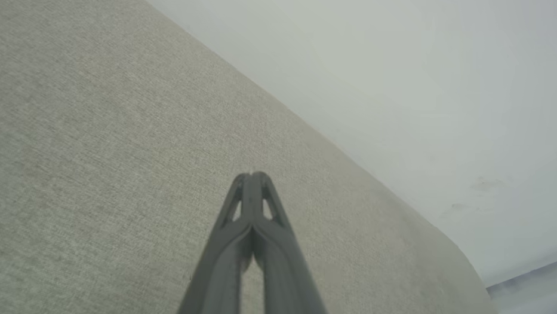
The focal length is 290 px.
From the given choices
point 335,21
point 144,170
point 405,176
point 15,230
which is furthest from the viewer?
point 405,176

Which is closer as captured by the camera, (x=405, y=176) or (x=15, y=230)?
(x=15, y=230)

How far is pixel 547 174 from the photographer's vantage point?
2.573 feet

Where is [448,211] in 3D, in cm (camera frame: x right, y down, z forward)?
(50.1, 16.0, 87.4)

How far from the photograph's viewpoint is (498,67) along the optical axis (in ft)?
2.017

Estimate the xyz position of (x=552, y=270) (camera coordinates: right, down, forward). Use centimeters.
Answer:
(83.3, 34.4, 88.0)

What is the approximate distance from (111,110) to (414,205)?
84.8cm

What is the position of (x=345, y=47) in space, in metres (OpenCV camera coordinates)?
(0.135, -0.221, 0.597)

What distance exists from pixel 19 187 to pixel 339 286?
0.817 ft

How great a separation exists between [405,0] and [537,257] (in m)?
0.975

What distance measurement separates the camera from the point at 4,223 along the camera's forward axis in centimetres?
13.1

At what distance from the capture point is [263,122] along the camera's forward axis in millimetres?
364

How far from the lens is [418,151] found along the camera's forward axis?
748mm

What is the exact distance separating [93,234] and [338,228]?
0.785 feet

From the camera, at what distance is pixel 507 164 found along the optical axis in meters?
0.766

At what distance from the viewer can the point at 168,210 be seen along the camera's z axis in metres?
0.196

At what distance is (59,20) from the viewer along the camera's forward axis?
9.33 inches

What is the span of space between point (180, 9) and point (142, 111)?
0.415 m

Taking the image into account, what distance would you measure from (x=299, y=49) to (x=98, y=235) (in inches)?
21.08

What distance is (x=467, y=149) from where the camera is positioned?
0.741 meters

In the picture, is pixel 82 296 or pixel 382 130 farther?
pixel 382 130

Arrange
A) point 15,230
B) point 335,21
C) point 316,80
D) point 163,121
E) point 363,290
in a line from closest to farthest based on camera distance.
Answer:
point 15,230 → point 163,121 → point 363,290 → point 335,21 → point 316,80
